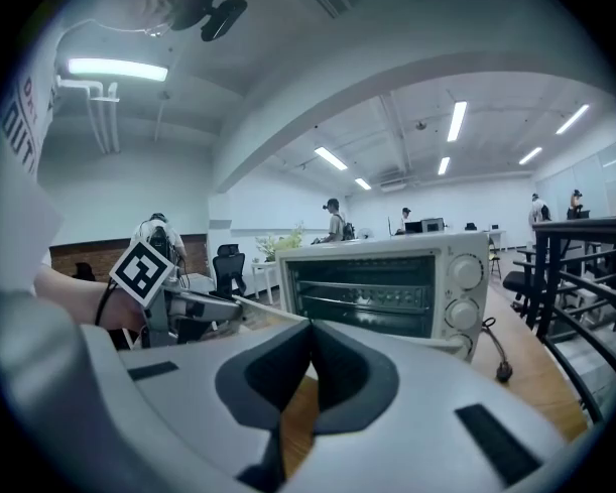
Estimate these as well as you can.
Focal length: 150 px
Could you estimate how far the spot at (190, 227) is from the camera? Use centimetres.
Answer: 221.0 cm
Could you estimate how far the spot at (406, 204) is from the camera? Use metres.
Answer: 4.603 m
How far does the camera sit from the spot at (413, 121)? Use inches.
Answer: 88.3 in
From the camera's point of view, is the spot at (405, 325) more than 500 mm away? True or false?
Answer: false
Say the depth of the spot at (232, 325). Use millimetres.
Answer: 213 mm
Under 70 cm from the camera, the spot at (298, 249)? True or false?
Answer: true
